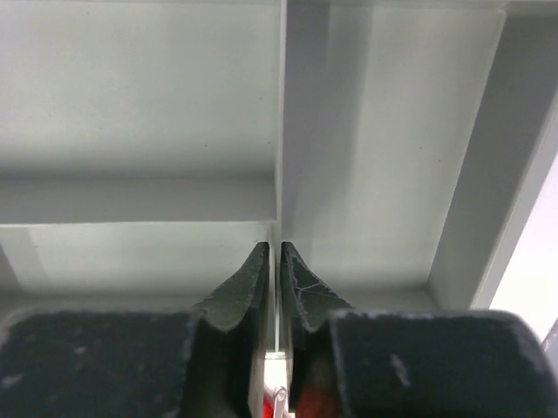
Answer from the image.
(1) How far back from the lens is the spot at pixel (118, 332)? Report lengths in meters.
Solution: About 0.033m.
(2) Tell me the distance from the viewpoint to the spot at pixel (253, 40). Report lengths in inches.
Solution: About 4.8in.
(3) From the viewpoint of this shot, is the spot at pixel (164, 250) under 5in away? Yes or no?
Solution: No.
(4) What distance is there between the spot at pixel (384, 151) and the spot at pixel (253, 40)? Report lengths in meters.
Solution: About 0.068m.
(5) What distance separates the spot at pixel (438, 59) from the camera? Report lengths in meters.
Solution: About 0.125m.
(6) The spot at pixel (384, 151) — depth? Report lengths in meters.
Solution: About 0.142m.
